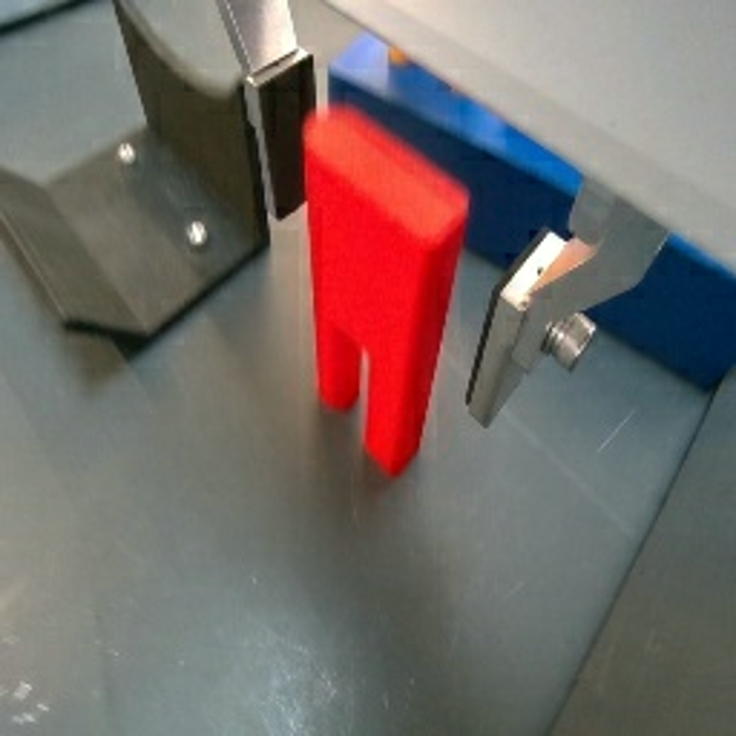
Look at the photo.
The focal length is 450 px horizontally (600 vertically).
As for pixel x=260, y=467 and the dark L-shaped bracket fixture at x=130, y=179, the farther away is the dark L-shaped bracket fixture at x=130, y=179.
The direct distance between the grey floor at x=260, y=547 and the thick blue slotted board at x=490, y=150 works out to 173 millimeters.
Relative to the camera, pixel x=179, y=30 sits at a depth of 364 millimeters.
Of the grey floor at x=260, y=547 and the thick blue slotted board at x=490, y=150, the one with the larger depth is the thick blue slotted board.
Checking pixel x=567, y=576 against pixel x=329, y=211, the one with less depth is pixel x=329, y=211.
From the lens, pixel x=334, y=403 is about 205 millimeters away.
